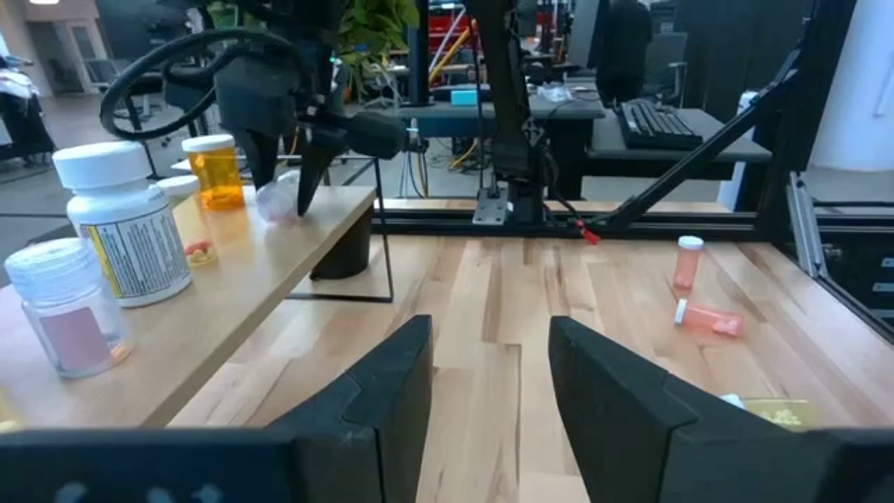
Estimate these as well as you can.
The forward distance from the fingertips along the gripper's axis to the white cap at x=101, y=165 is 14.8 cm.
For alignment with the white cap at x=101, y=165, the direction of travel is left.
